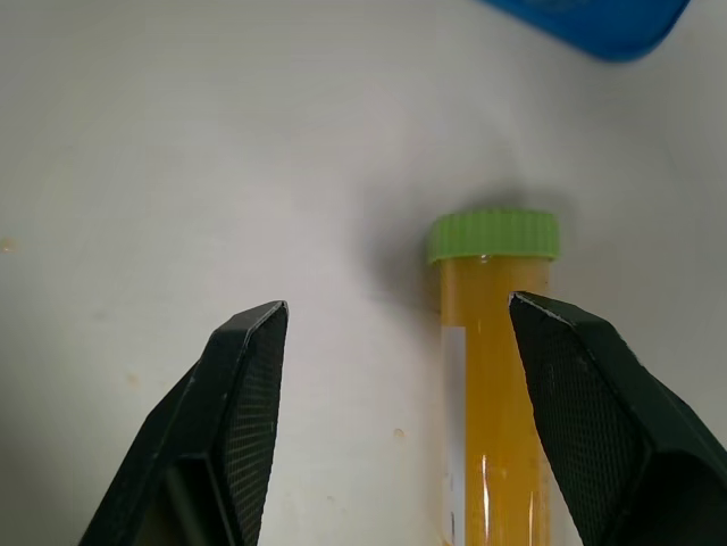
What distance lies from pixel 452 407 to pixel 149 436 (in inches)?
3.58

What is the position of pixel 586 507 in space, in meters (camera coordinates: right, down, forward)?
(0.035, 0.037, 0.068)

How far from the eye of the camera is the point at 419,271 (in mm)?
146

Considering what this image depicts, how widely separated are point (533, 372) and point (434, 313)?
58 mm

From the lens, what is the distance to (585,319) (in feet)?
0.251

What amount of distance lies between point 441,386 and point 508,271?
0.044m

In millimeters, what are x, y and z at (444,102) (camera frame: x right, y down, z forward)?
(29, -55, 149)

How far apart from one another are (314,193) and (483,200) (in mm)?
56

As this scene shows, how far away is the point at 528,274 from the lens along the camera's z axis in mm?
127

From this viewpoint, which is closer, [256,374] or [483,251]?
[256,374]

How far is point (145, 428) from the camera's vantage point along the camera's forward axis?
0.203 feet

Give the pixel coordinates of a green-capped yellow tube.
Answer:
(493,340)

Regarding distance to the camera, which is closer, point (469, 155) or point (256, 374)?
point (256, 374)

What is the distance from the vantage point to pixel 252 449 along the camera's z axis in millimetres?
70

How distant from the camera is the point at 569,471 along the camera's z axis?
73 millimetres

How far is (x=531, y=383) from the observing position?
0.090m

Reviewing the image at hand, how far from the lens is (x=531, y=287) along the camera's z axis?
5.00 inches

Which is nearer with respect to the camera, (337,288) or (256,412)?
(256,412)
